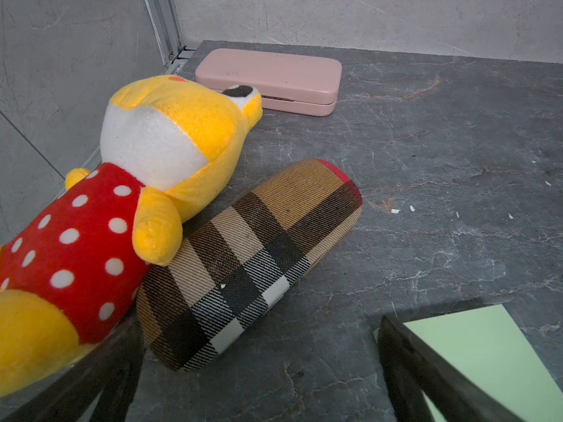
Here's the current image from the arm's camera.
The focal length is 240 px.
Question: How far into the scene is the spot at pixel x=430, y=53, counting from the camera?
Answer: 14.8 inches

Question: What is the depth value of the spot at pixel x=173, y=57?
Answer: 15.1 inches

Question: How far from the camera would you say the spot at pixel x=323, y=29 is?
Answer: 14.4 inches

Question: Relative to the camera, is the spot at pixel x=273, y=208 farther off than the spot at pixel x=394, y=114?
Answer: no

Question: What's the distance to the spot at pixel x=25, y=392 from the camera position?
Answer: 4.7 inches

